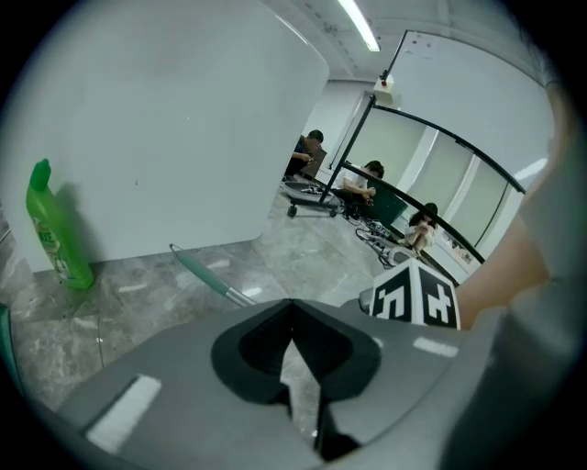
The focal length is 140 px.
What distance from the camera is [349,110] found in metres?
2.374

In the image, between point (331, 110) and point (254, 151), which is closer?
point (254, 151)

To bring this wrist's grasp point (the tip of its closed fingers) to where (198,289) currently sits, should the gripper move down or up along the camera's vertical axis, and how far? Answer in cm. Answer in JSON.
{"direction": "down", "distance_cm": 6.5}

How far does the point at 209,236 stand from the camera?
0.346 meters

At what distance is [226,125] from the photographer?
21.2 centimetres

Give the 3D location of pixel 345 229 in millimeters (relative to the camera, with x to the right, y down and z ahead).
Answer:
(415, -45, 1011)

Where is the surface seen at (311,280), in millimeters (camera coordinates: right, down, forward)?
(66, 145, 427)

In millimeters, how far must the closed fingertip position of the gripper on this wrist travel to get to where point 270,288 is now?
255

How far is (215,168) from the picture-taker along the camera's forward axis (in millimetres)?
254

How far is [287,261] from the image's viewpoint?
1.505ft

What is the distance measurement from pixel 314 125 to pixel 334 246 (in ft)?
12.005

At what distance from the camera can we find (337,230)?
0.904m

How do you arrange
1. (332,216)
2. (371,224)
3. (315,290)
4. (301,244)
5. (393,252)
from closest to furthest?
1. (315,290)
2. (301,244)
3. (393,252)
4. (332,216)
5. (371,224)

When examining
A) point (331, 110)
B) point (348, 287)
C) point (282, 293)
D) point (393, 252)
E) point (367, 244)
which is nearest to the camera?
point (282, 293)

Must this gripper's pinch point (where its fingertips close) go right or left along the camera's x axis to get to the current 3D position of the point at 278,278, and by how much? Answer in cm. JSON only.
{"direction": "left", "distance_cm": 4.3}

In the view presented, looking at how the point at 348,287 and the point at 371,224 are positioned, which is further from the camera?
the point at 371,224

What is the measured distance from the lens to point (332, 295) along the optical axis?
0.407 m

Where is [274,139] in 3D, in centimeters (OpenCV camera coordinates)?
(-3.9, -23.1, 29.8)

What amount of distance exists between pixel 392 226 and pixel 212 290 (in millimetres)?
2681

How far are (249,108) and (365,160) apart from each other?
10.263 feet

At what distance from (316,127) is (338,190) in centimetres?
254.7

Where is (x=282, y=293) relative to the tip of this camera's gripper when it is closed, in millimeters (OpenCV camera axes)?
(-28, 100, 237)

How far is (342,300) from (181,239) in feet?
1.612

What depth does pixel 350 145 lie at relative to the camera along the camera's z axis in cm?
73.6

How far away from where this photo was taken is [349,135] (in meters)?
2.555

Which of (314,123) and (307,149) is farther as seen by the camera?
(314,123)

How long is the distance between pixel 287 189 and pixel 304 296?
82.5 centimetres
